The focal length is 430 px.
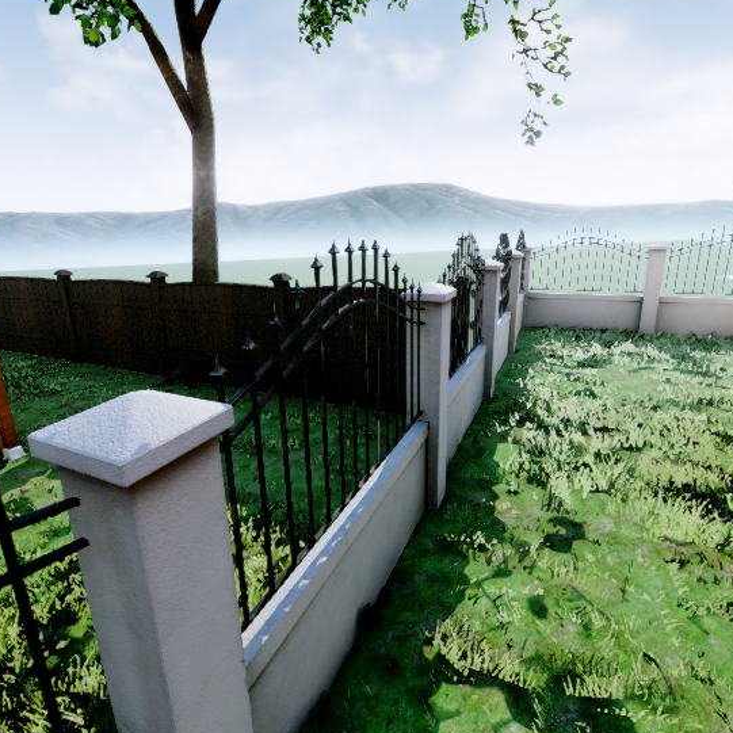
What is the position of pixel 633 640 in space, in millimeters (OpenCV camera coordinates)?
(1917, 1963, 3276)

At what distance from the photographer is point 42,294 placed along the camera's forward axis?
34.1ft

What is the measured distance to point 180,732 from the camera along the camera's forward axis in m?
1.51

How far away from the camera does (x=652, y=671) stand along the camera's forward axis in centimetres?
306

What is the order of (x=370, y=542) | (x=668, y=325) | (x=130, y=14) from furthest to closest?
1. (x=668, y=325)
2. (x=130, y=14)
3. (x=370, y=542)

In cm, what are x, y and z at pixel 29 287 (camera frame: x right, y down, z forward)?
(-850, -199, 1055)

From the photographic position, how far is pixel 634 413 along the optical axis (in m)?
6.96

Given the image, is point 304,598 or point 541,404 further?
point 541,404

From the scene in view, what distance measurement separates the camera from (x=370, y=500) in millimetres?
3201

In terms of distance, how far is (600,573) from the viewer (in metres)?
3.88

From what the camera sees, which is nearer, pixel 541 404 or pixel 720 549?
pixel 720 549

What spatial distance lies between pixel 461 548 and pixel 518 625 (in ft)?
2.68

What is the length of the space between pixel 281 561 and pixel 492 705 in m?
2.00

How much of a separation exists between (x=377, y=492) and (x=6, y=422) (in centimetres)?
554

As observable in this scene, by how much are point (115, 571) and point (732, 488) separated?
5.88 metres

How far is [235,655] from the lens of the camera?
1.74 m

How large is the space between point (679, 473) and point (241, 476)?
520 centimetres

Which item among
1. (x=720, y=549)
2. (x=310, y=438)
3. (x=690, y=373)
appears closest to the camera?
(x=720, y=549)

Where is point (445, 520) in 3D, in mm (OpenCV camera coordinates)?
(802, 1581, 4568)

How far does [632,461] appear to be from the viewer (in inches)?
214

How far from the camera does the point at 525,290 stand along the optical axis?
1310 centimetres

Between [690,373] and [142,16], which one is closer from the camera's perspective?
[142,16]

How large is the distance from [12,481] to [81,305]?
5.77 metres
